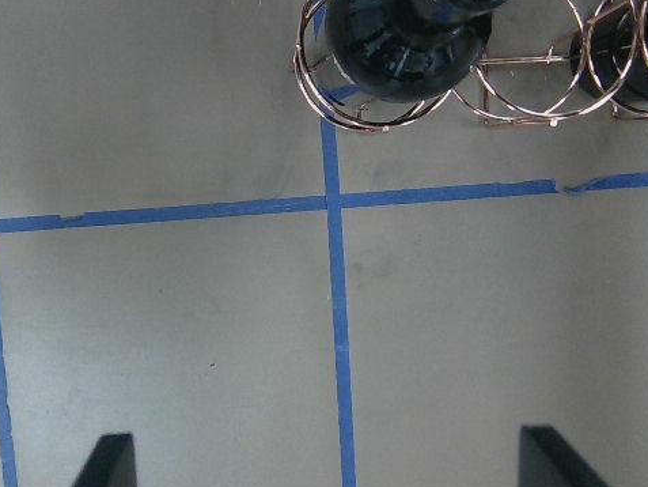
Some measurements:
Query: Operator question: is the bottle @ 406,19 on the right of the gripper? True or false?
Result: True.
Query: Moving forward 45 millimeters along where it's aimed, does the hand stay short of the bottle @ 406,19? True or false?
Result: True.
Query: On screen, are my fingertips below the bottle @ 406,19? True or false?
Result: True.
